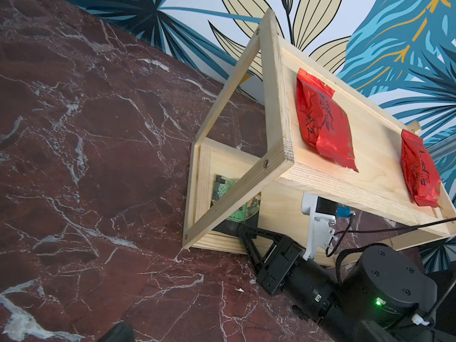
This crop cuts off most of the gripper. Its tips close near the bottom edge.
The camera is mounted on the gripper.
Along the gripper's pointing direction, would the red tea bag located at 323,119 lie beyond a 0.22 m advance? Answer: no
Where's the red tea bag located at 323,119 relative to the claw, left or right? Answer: Right, that's it.
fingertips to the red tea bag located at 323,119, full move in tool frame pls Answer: It's 0.071 m right, 0.053 m up and 0.156 m forward in the gripper's frame.
